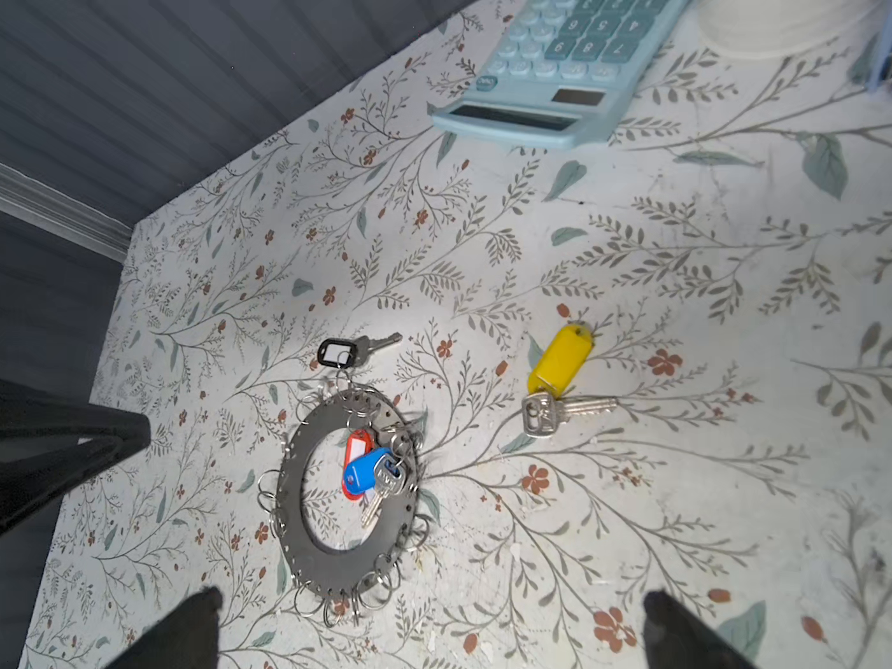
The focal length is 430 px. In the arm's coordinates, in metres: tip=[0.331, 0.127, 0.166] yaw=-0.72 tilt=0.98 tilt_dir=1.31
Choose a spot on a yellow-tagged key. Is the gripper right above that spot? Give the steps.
Yellow-tagged key: pixel (566, 354)
Going straight down, the gripper lands at: (597, 578)
Gap right in the picture ~ 0.001 m
Gap up in the picture ~ 0.113 m
Picture right, in the arm's axes = (cos(yaw), sin(yaw)) = (cos(-0.72), sin(-0.72)) = (0.752, -0.659)
Picture up, in the arm's axes = (-sin(yaw), cos(yaw)) = (0.659, 0.752)
Move = gap right * picture right + gap up * picture up = 0.001 * (0.752, -0.659) + 0.113 * (0.659, 0.752) = (0.075, 0.084) m
New position = tip + move = (0.331, 0.127) + (0.075, 0.084) = (0.406, 0.211) m
Distance to move = sqrt(0.075**2 + 0.084**2) = 0.113 m
Lined up (within 0.02 m)? 0.113 >= 0.02, so no
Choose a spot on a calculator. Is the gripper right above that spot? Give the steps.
Calculator: pixel (549, 97)
Going straight down, the gripper lands at: (597, 578)
Gap right in the picture ~ 0.017 m (measured parallel to the ground, though from here the point appears left of the landing spot)
Gap up in the picture ~ 0.267 m
Picture right, in the arm's axes = (cos(yaw), sin(yaw)) = (cos(-0.72), sin(-0.72)) = (0.752, -0.659)
Picture up, in the arm's axes = (-sin(yaw), cos(yaw)) = (0.659, 0.752)
Move = gap right * picture right + gap up * picture up = 0.017 * (0.752, -0.659) + 0.267 * (0.659, 0.752) = (0.189, 0.190) m
New position = tip + move = (0.331, 0.127) + (0.189, 0.190) = (0.520, 0.317) m
Distance to move = sqrt(0.189**2 + 0.190**2) = 0.268 m
Lined up (within 0.02 m)? 0.268 >= 0.02, so no
